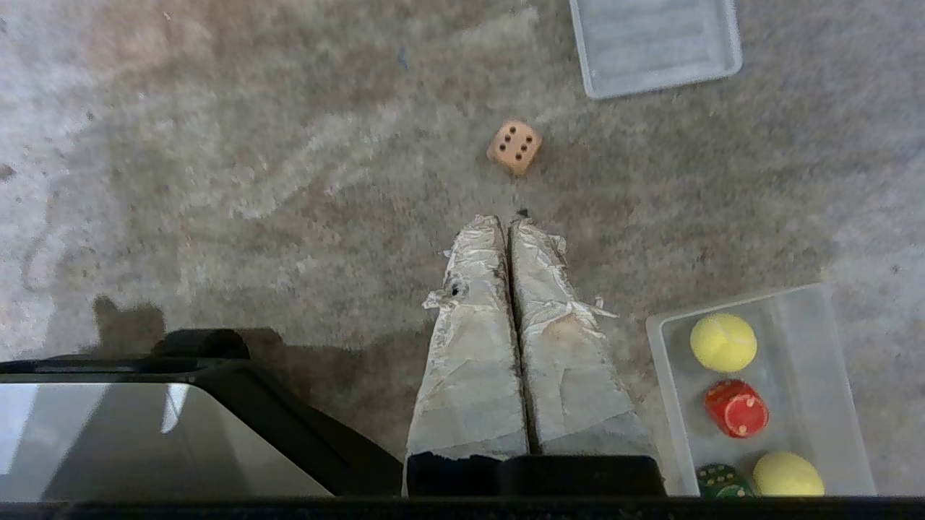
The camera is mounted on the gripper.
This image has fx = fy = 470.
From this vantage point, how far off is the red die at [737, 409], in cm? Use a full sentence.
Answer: Seen from the camera, the red die at [737, 409] lies at a depth of 50.0 centimeters.
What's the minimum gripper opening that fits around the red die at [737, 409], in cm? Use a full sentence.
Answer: The estimated width of the red die at [737, 409] is 5.4 centimeters.
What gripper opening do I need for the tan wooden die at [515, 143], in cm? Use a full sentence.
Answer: The tan wooden die at [515, 143] is approximately 4.8 centimeters in width.
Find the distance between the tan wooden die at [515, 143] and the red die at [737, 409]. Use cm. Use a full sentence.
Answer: Measured point to point, the tan wooden die at [515, 143] and the red die at [737, 409] are 37.8 centimeters apart.
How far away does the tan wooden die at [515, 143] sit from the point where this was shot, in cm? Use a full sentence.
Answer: The tan wooden die at [515, 143] has a depth from the camera of 51.4 centimeters.
